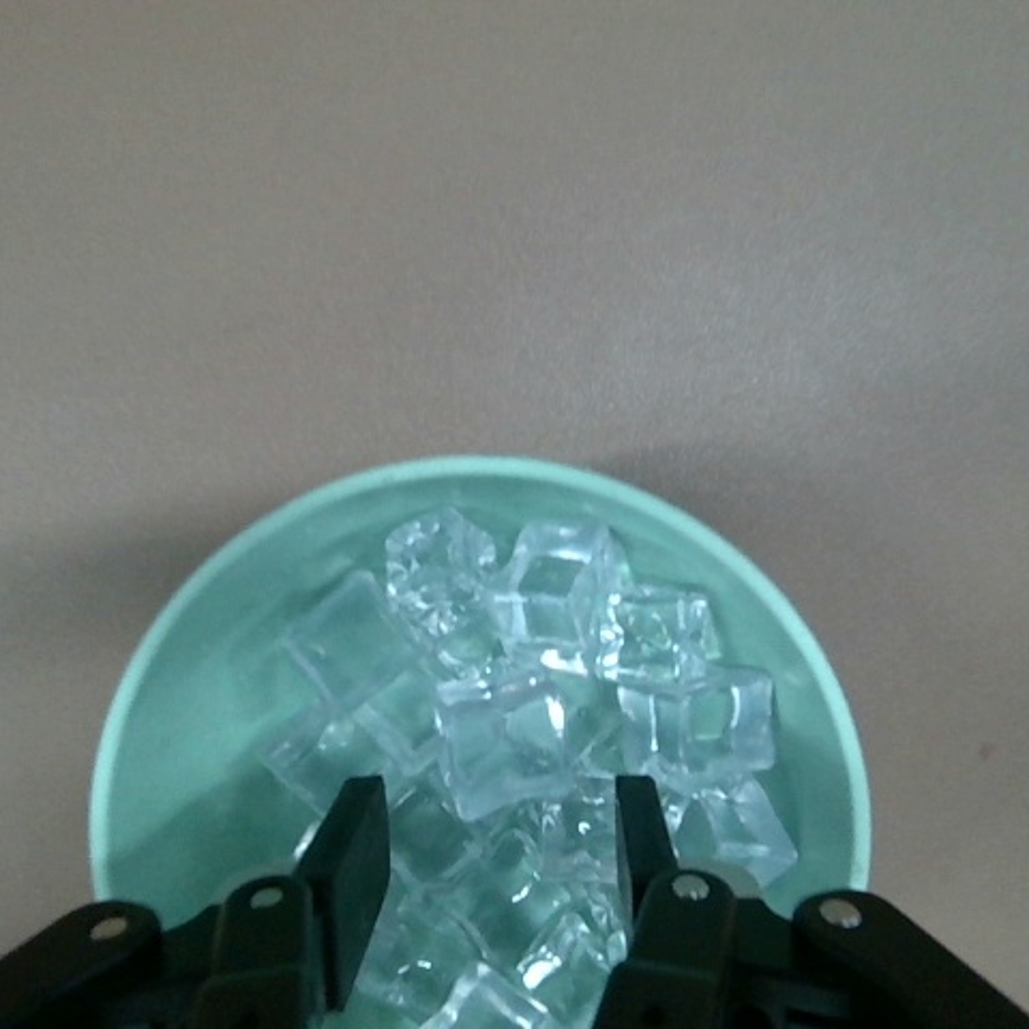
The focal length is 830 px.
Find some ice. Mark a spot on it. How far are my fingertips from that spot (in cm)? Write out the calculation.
Where the fingertips would meet: pixel (499, 820), depth: about 16.4 cm
Ice: pixel (552, 594), depth: about 17.4 cm
Forward = object depth - fingertip depth = 17.4 - 16.4 = 1.0 cm
Right of the fingertips: about 1.0 cm
Down from the fingertips: about -4.4 cm
Straight-line distance = sqrt(forward^2 + right^2 + down^2) = sqrt(1.0^2 + 1.0^2 + (-4.4)^2) = 4.6 cm
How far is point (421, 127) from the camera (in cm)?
18.1
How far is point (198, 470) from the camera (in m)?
0.186
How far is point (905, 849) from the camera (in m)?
0.195
